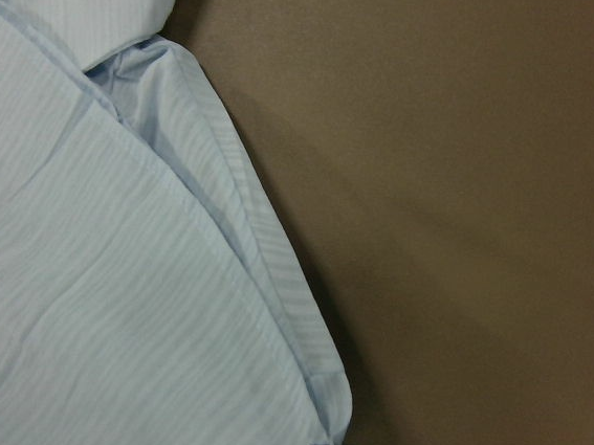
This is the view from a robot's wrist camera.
**Give the 3D distance separating the shirt seen at (x=91, y=310) and the spot at pixel (x=588, y=339). Round it. Answer in a sentence.**
They're about 0.20 meters apart.

**How far from the camera would you say the shirt seen at (x=91, y=310) is? Round it. Tell me briefly.**
Depth: 0.22 meters.

**Find the distance between the spot at pixel (x=573, y=320) and the spot at pixel (x=223, y=177). Round it. Tell me briefly.**
About 0.14 meters, straight-line.

**The spot at pixel (x=223, y=177) is less than 0.1 meters from camera, true? (yes/no)**
no

**For this image, determine the depth of the spot at pixel (x=96, y=410). Round it. Answer in a sentence.**
The camera is 0.21 meters from the spot at pixel (x=96, y=410).

**How far does the camera sit from the spot at pixel (x=588, y=339)? Round it. Tell me briefly.**
0.17 meters.

**What's the range from the camera to the spot at pixel (x=351, y=186)? Round it. Tell me briefly.**
Close to 0.20 meters.

